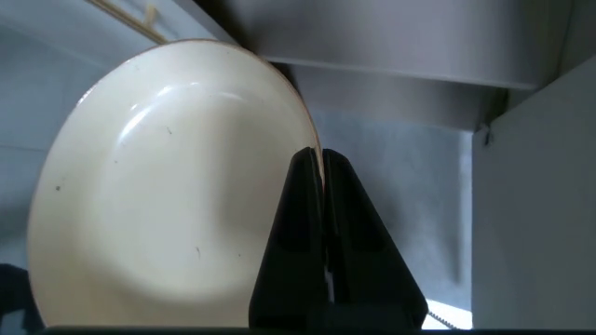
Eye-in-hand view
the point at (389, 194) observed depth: 0.77 m
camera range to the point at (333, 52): 0.45 m
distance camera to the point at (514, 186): 0.41 m
